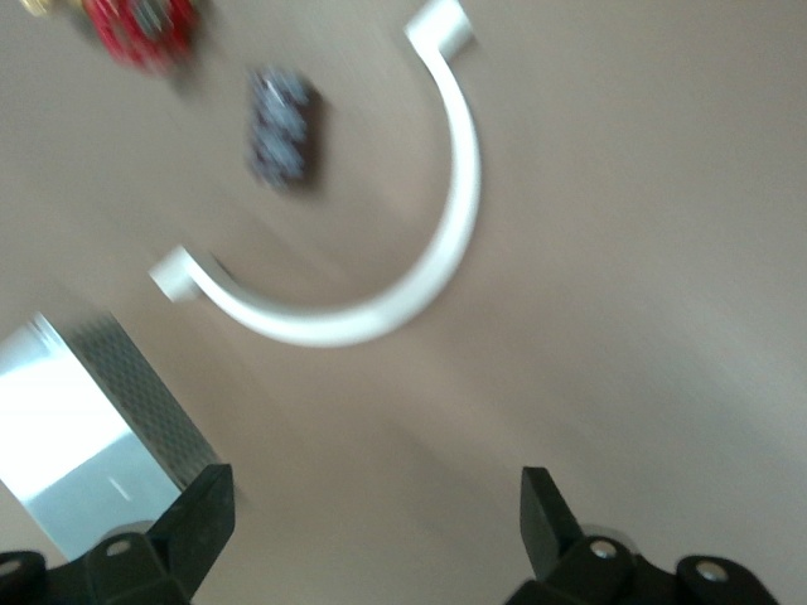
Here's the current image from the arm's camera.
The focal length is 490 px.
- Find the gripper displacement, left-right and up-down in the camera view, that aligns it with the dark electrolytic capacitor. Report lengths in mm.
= 45 to the left, 150 up
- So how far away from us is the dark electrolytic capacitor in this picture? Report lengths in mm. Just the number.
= 219
